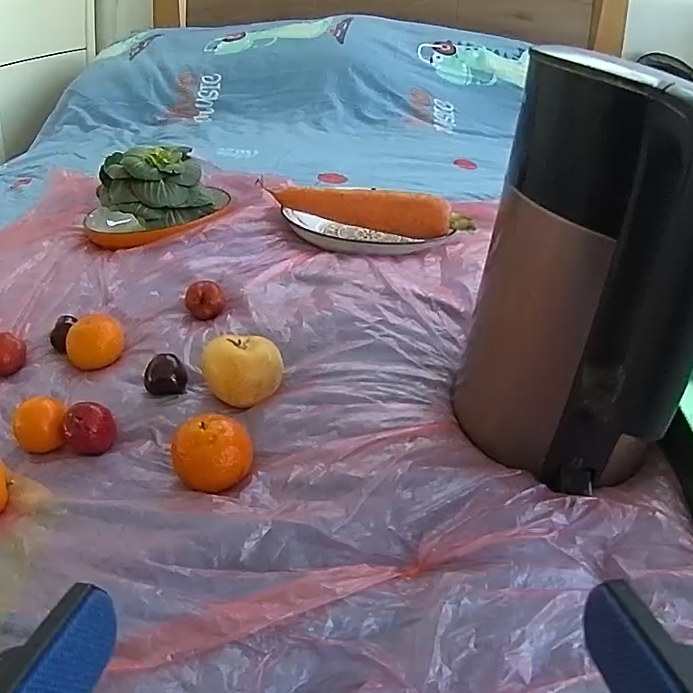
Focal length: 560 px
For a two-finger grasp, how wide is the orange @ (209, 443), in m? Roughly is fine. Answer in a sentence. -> The orange @ (209, 443) is approximately 0.05 m in width.
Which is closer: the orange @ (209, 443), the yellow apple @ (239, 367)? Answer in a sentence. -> In the comparison between the orange @ (209, 443) and the yellow apple @ (239, 367), the closer to the camera is the orange.
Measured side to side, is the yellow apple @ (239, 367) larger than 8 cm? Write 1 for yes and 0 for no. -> 0
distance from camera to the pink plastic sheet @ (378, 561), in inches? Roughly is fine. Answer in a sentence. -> The camera sees the pink plastic sheet @ (378, 561) at a depth of 10 in.
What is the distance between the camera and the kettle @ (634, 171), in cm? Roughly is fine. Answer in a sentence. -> Seen from the camera, the kettle @ (634, 171) lies at a depth of 20 cm.
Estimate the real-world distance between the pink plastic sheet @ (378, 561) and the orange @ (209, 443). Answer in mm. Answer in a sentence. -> The pink plastic sheet @ (378, 561) and the orange @ (209, 443) are 110 mm apart.
